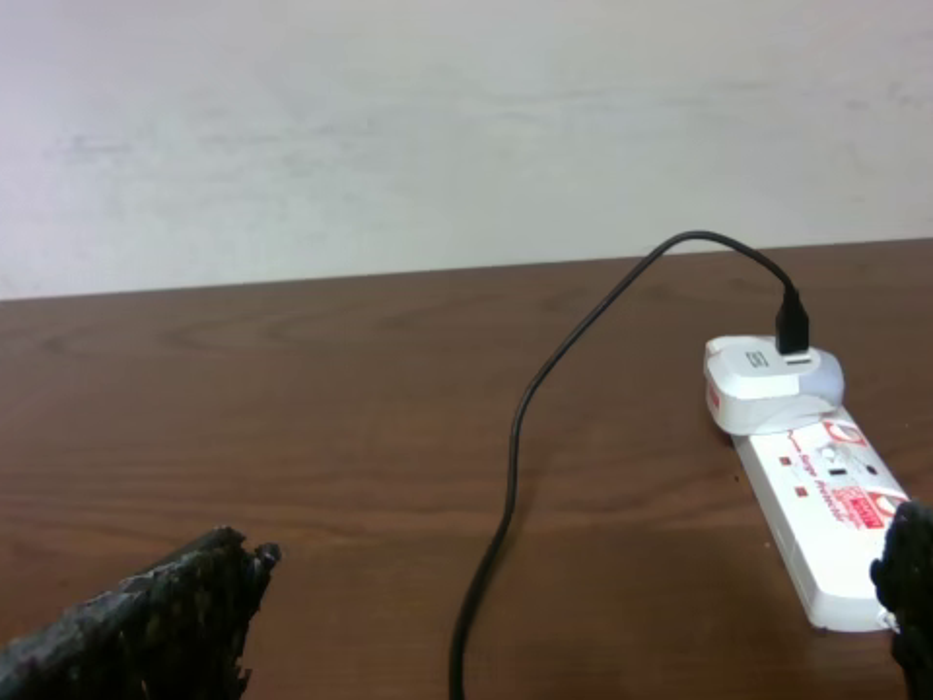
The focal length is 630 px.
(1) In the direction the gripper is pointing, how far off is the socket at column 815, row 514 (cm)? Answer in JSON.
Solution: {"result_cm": 16.3}
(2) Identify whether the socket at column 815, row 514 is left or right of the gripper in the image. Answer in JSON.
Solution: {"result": "right"}
